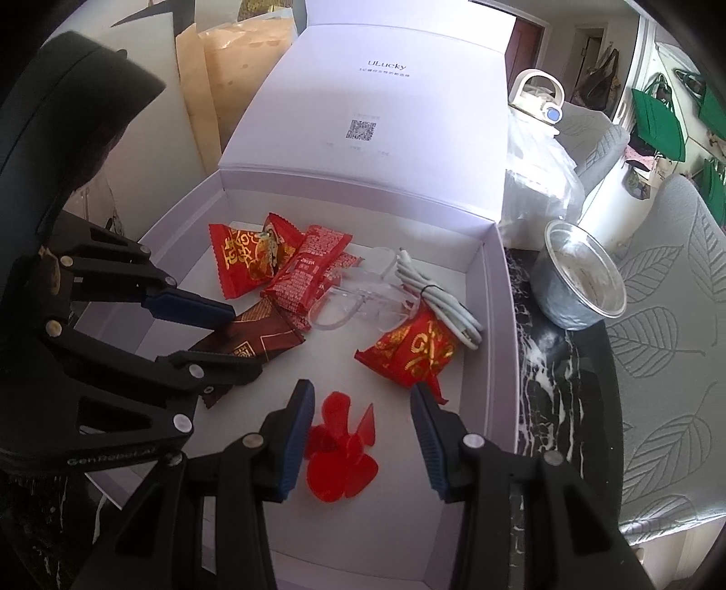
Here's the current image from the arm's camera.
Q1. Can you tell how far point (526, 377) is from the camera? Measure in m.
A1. 0.167 m

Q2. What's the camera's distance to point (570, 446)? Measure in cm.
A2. 13.6 cm

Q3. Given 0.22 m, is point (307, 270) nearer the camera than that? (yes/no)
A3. yes

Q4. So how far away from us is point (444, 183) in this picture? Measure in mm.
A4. 169 mm

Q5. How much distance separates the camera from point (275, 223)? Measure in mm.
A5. 192 mm

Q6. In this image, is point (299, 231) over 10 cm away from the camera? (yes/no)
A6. yes

